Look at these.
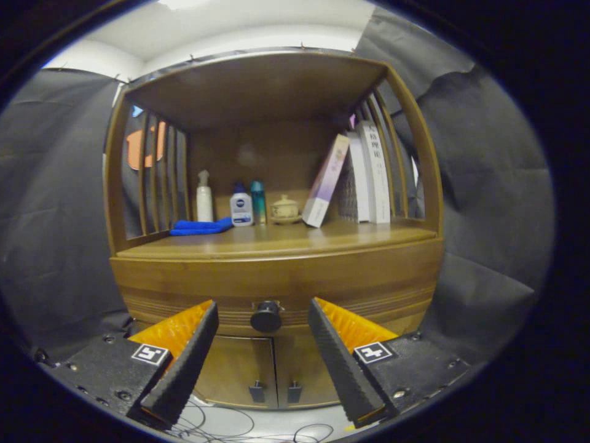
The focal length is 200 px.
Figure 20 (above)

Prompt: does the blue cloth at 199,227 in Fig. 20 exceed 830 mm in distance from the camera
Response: no

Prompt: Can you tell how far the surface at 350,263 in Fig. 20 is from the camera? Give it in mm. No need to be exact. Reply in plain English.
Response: Around 238 mm.

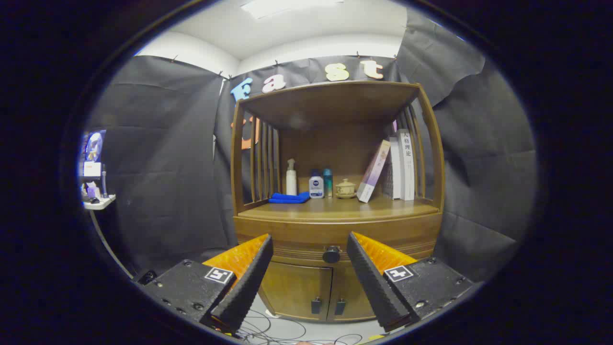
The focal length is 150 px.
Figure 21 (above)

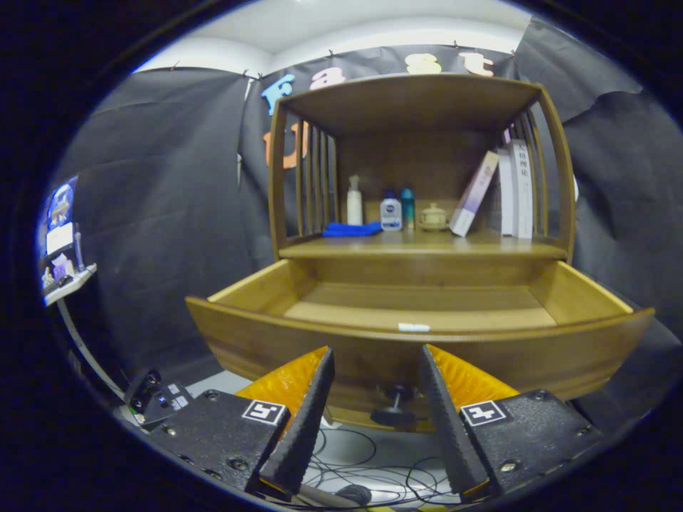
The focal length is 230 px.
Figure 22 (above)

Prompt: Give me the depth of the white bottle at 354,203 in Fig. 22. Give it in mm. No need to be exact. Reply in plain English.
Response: Looks like 659 mm.

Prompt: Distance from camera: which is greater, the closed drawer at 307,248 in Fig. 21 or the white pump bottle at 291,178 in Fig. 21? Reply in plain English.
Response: The white pump bottle is more distant.

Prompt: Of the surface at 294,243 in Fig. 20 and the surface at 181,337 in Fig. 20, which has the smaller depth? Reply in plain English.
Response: That would be the surface at 181,337 in Fig. 20.

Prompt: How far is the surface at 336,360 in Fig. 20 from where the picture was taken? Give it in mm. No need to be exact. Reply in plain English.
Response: That's 76 mm.

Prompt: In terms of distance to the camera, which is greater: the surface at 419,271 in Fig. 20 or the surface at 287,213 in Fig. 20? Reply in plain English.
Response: The surface at 287,213 in Fig. 20 lies farther out.

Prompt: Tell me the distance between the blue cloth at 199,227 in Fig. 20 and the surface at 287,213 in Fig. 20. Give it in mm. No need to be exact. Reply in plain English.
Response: I get 222 mm.

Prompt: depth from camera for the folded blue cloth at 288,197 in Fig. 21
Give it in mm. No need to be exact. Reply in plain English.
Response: That's 552 mm.

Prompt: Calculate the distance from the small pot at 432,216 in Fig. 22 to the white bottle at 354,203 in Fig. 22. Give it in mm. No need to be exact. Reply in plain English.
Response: It comes to 232 mm.

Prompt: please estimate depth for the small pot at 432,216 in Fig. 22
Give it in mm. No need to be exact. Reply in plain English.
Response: I'd say 560 mm.

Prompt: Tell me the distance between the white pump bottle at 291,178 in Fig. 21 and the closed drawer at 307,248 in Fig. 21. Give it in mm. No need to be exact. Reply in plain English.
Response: Roughly 385 mm.

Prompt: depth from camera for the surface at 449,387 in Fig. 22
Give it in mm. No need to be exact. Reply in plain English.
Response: That's 81 mm.

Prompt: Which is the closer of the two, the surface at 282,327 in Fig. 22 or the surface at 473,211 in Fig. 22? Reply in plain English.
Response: The surface at 282,327 in Fig. 22.

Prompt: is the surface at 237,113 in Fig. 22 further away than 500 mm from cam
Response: yes

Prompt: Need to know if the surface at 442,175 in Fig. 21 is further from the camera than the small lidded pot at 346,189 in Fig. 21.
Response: no

